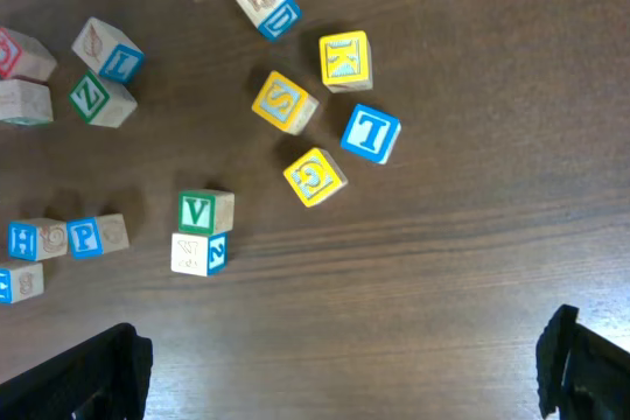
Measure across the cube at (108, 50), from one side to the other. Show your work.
Real span ≈ 3.7 cm
Edges: (95, 72), (121, 32)
Span in the image = sqrt((121 - 95)^2 + (72 - 32)^2) = 48 px
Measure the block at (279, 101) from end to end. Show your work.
Real span ≈ 3.9 cm
Edges: (261, 89), (308, 120)
Span in the image = sqrt((308 - 261)^2 + (120 - 89)^2) = 56 px
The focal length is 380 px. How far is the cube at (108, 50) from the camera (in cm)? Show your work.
Depth = focal length * real span / span in the image = 380 * 3.7 / 48 = 29.3 cm
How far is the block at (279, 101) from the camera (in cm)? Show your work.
Depth = focal length * real span / span in the image = 380 * 3.9 / 56 = 26.5 cm
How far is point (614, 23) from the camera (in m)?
0.23
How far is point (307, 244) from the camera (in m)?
0.29
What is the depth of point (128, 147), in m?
0.32
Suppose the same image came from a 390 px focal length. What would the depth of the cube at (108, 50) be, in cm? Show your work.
Depth = focal length * real span / span in the image = 390 * 3.7 / 48 = 30.1 cm
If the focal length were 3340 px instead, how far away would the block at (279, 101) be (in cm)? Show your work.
Depth = focal length * real span / span in the image = 3340 * 3.9 / 56 = 232.6 cm
